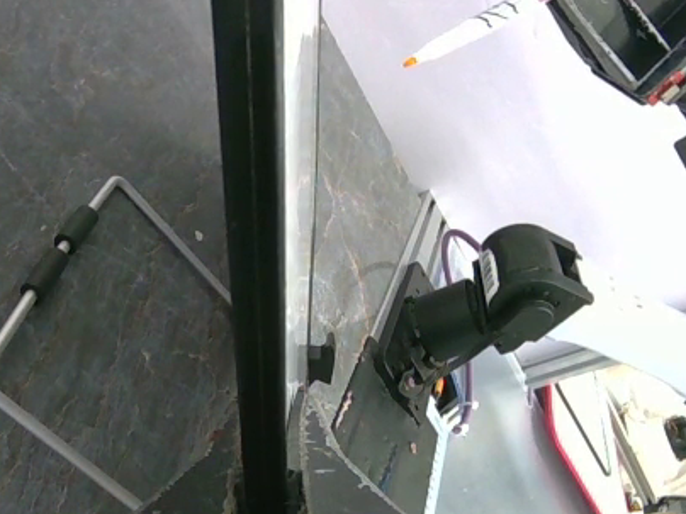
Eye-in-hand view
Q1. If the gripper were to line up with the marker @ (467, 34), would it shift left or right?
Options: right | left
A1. right

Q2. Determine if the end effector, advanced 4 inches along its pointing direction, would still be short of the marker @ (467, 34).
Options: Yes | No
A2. Yes

